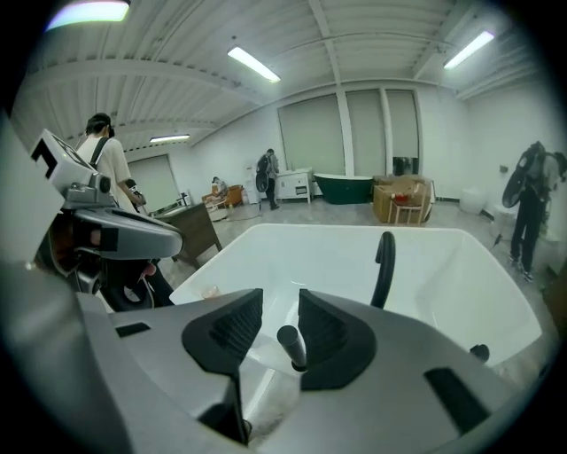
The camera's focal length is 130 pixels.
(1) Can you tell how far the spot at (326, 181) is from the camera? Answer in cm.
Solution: Close to 264 centimeters.
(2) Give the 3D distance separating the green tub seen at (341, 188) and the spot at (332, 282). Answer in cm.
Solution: roughly 222 centimeters
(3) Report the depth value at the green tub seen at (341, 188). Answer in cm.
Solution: Estimated at 257 centimeters.
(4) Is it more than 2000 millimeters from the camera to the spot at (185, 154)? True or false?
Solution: True.
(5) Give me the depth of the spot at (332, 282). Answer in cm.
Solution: Looks like 86 centimeters.
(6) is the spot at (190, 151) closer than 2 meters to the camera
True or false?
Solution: False.
